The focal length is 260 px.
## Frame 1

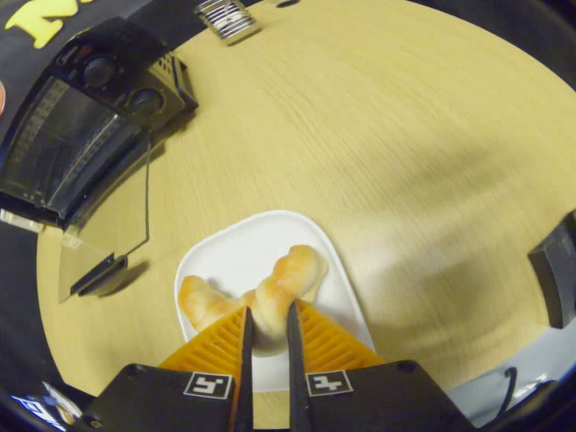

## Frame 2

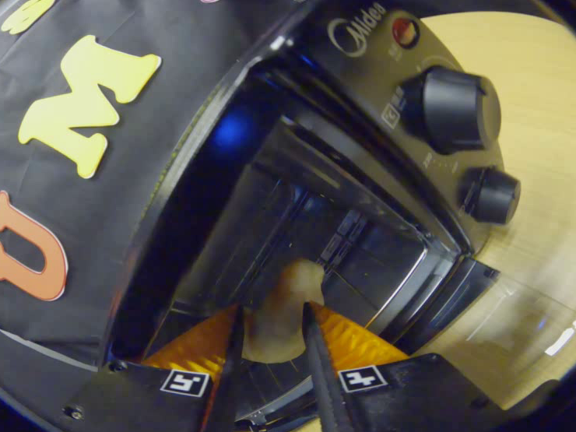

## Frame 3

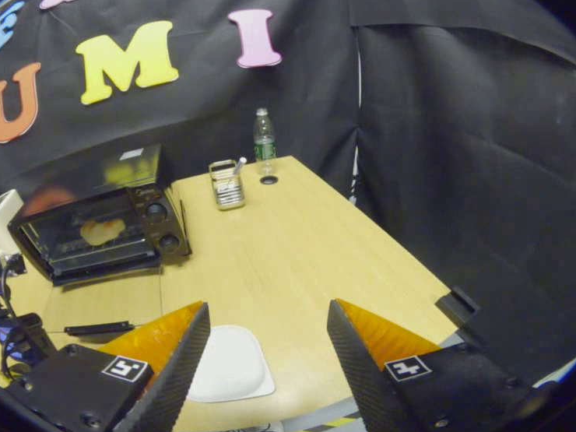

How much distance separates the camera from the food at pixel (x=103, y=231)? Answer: 37.4 cm
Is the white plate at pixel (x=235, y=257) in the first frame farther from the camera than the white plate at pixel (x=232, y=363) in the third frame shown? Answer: no
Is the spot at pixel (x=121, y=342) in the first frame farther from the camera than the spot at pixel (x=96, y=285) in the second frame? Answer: no
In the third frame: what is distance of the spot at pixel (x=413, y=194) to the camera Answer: 92.4 cm
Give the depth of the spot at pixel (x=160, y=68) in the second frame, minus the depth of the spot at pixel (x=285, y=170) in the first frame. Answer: 21.5 cm
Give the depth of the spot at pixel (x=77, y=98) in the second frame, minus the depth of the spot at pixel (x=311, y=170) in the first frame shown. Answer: 16.8 cm
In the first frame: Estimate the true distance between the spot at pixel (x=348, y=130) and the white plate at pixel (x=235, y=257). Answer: 14.6 cm
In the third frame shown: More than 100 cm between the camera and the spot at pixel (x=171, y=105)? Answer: no
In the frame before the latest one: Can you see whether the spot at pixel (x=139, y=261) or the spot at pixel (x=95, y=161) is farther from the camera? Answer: the spot at pixel (x=95, y=161)
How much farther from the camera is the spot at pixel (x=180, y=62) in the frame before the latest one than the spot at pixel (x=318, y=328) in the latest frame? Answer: 10.0 cm
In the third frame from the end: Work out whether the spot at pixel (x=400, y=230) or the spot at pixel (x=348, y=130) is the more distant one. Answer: the spot at pixel (x=348, y=130)
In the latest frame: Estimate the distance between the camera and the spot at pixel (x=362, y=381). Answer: 7.8 cm
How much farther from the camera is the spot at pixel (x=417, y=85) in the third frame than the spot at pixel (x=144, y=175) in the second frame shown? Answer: 22.1 cm
